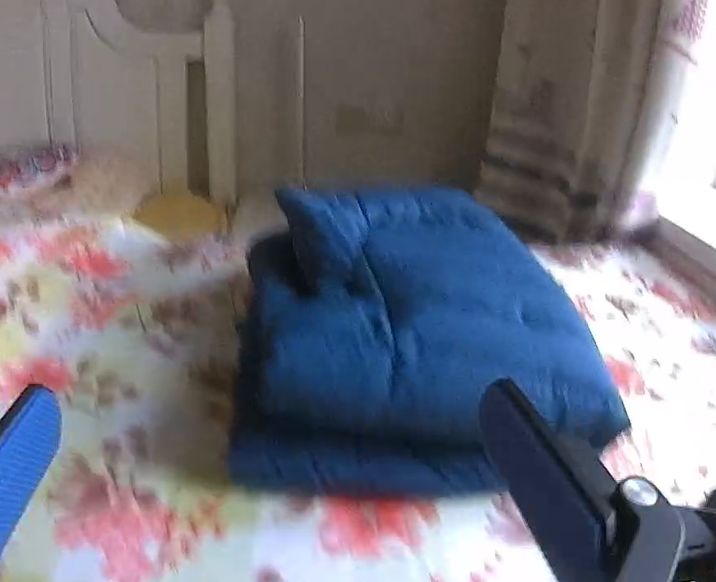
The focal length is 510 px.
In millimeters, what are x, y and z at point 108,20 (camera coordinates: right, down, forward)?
(-599, -671, 1018)

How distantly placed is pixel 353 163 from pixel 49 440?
128.4 centimetres

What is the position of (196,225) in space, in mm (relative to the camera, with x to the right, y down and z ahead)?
(-357, -144, 1079)

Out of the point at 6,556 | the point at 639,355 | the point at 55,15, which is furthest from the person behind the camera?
the point at 55,15

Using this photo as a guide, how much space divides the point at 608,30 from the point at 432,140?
2.110 feet

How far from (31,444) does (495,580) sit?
261mm

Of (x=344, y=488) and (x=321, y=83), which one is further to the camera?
(x=321, y=83)

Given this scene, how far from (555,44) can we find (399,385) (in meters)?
0.972

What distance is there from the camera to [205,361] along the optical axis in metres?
0.416

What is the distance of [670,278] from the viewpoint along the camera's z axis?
2.084ft

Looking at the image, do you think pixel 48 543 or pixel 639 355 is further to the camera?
pixel 639 355

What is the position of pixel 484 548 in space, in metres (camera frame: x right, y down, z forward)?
(0.082, 0.155, 0.273)

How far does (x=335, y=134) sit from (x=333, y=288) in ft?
3.369

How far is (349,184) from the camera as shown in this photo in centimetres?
134.5

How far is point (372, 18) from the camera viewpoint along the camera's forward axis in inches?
45.54

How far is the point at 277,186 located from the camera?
1312mm

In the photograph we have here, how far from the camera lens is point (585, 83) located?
923mm

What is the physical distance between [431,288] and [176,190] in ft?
3.573

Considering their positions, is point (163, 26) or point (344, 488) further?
point (163, 26)

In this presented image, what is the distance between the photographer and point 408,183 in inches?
54.03

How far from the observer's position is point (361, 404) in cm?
26.3

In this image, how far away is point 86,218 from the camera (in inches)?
22.93

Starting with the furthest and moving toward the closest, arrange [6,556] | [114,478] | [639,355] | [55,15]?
[55,15]
[639,355]
[114,478]
[6,556]
